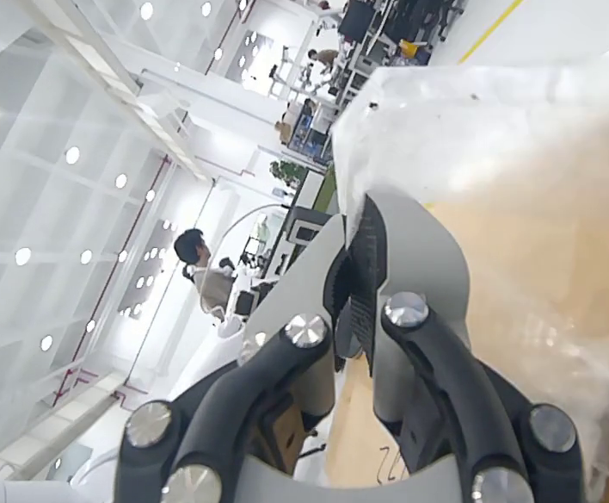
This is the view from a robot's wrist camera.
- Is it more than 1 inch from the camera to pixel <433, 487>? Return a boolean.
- True
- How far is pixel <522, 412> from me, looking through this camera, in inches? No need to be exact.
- Around 3 inches
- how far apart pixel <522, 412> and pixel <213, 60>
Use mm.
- Around 7089 millimetres
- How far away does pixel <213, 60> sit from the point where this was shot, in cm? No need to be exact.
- Around 633 centimetres
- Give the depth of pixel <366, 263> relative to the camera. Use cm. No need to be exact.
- Around 11 centimetres
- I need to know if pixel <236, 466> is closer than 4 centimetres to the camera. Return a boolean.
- False
